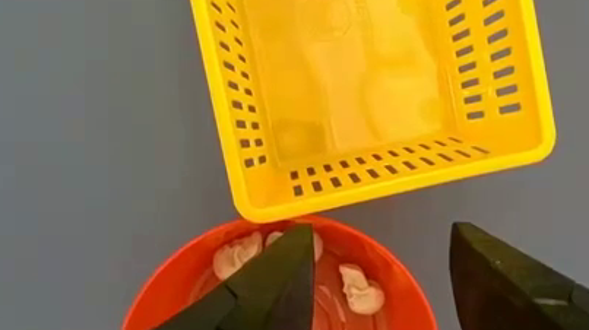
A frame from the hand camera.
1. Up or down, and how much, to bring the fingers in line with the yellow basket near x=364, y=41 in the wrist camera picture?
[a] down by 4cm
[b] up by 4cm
[b] up by 4cm
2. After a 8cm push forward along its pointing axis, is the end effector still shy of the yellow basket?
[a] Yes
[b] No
[a] Yes
